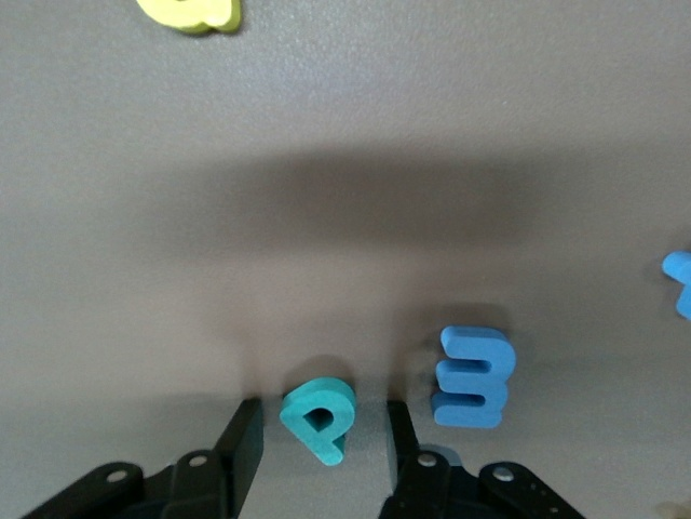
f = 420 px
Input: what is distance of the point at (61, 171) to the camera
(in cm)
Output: Somewhere near 12.4 cm.
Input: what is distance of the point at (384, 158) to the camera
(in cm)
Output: Somewhere near 12.1 cm.
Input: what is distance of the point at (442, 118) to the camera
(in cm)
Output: Somewhere near 11.7 cm.
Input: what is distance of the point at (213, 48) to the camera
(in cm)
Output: Somewhere near 11.2 cm.
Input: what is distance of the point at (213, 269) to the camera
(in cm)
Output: Somewhere near 13.4 cm.
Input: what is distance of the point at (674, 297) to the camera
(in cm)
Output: Somewhere near 13.5 cm.
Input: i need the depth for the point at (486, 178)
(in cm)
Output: Roughly 12.3 cm from the viewpoint.
